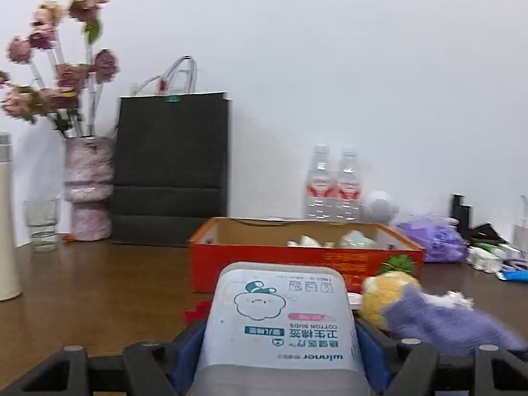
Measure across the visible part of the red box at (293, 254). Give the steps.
Real size ≈ 32.0 cm
Opposite edges: (190, 255), (423, 253)
Size in pixels = sqrt((423 - 190)^2 + (255 - 253)^2) = 233 px
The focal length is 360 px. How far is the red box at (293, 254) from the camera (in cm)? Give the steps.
Depth = focal length * real size / size in pixels = 360 * 32.0 / 233 = 49.4 cm
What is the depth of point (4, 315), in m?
0.339
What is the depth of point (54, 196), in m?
0.819
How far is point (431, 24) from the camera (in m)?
0.754
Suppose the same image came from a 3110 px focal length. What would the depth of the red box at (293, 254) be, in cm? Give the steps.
Depth = focal length * real size / size in pixels = 3110 * 32.0 / 233 = 427.1 cm
